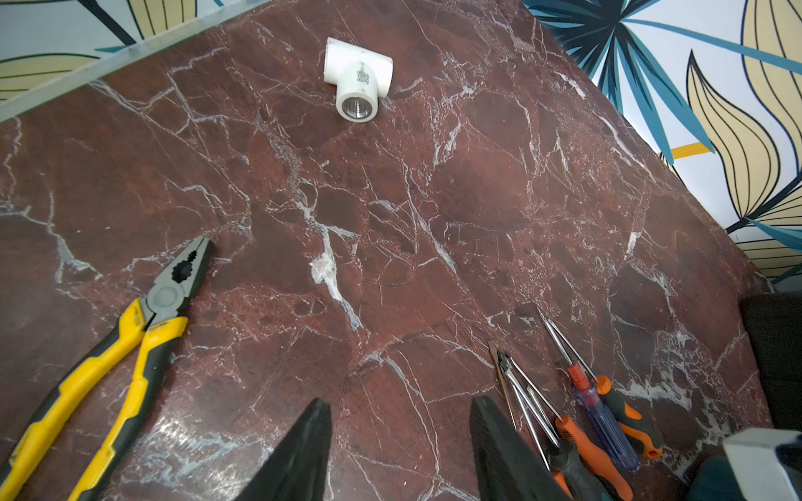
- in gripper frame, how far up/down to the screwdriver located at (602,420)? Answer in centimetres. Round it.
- 17 cm down.
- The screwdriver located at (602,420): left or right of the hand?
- Right.
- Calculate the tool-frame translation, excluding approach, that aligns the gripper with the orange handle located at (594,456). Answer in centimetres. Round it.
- 17 cm to the right / 18 cm down.
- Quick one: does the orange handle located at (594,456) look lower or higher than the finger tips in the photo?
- Lower.
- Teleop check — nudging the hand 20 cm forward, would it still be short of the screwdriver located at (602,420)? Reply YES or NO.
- NO.
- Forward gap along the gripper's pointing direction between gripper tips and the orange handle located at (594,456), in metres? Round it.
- Roughly 0.08 m.
